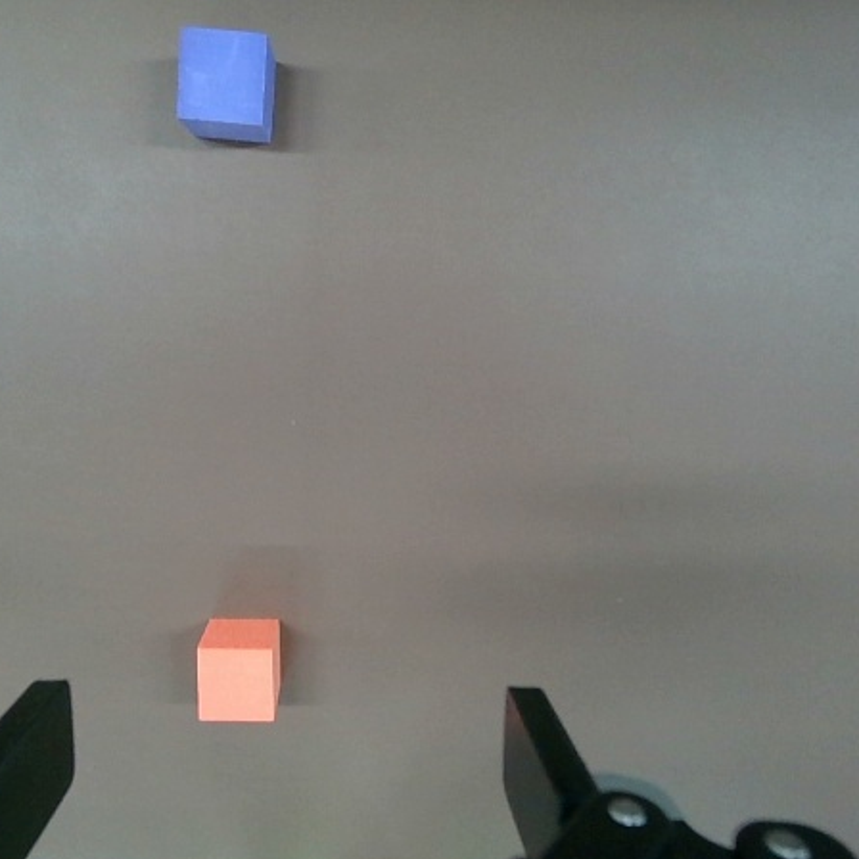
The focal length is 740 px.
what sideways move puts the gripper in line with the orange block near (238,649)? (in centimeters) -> 6.9 left
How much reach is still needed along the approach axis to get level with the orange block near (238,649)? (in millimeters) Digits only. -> 409
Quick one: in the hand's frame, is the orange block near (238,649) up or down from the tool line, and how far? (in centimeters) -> 16.2 down
